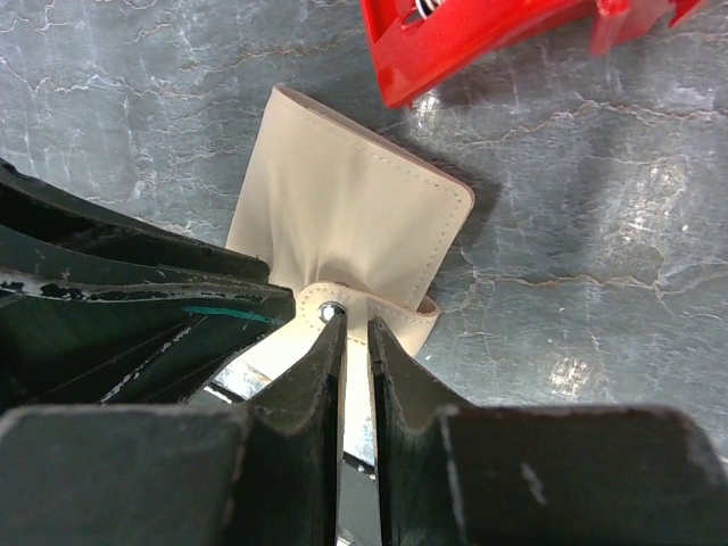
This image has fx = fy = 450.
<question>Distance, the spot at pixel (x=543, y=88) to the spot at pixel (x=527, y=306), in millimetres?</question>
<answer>about 67 mm</answer>
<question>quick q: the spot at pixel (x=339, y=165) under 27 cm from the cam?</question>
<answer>yes</answer>
